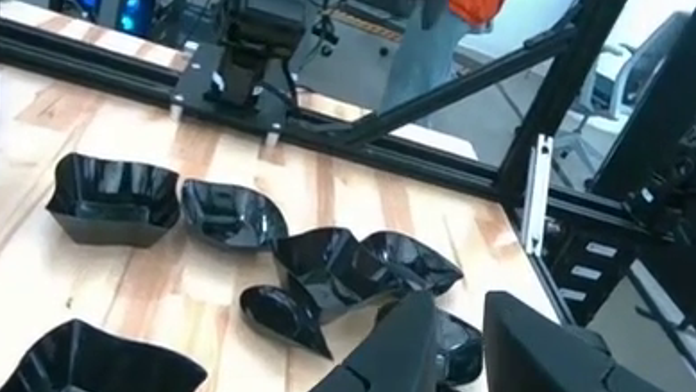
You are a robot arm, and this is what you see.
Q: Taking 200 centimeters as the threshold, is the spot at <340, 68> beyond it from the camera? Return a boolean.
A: true
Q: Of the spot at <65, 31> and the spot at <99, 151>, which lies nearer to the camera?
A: the spot at <99, 151>
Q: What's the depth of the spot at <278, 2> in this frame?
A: about 61.2 centimeters
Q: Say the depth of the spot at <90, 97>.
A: about 65.3 centimeters
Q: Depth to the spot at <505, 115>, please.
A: about 360.4 centimeters
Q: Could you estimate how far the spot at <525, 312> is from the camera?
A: about 9.1 centimeters
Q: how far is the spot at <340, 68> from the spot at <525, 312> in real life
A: about 360.0 centimeters
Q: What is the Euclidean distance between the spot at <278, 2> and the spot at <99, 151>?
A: about 22.8 centimeters
